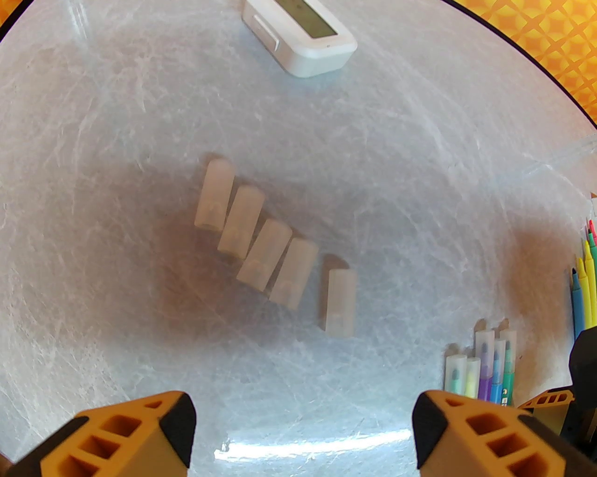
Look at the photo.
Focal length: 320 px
the blue pen at <500, 343> z-depth: 7.7 inches
the blue pen at <500, 343> horizontal side vs hand: right
